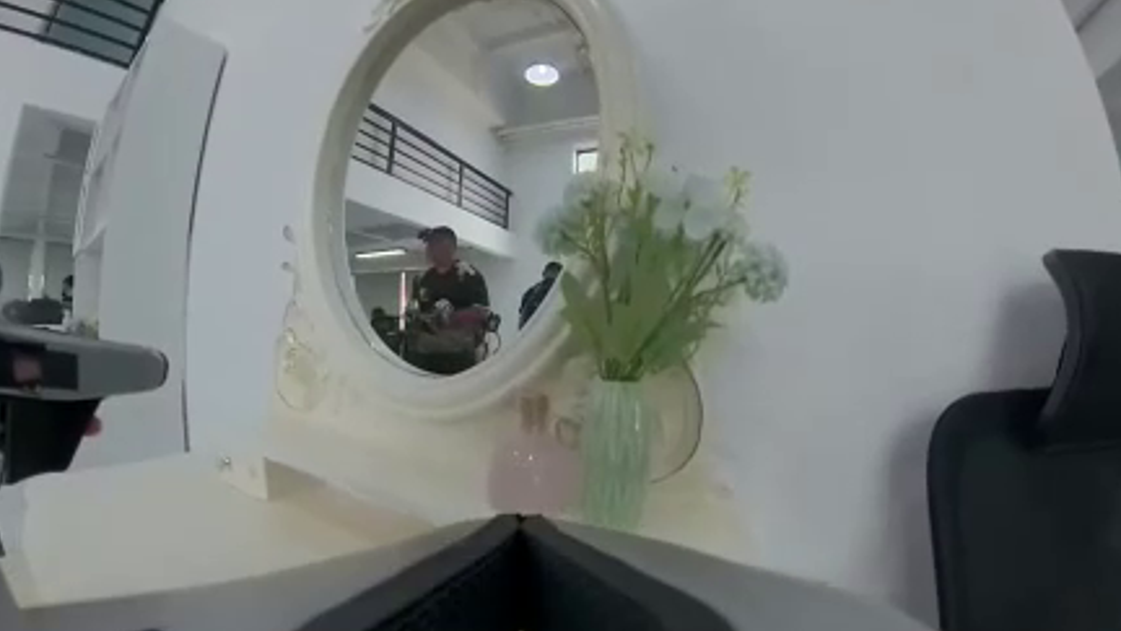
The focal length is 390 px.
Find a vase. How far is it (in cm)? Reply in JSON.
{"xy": [616, 437], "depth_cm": 27.3}
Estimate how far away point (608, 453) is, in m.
0.274
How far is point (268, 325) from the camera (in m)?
0.653
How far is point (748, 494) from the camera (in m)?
0.332
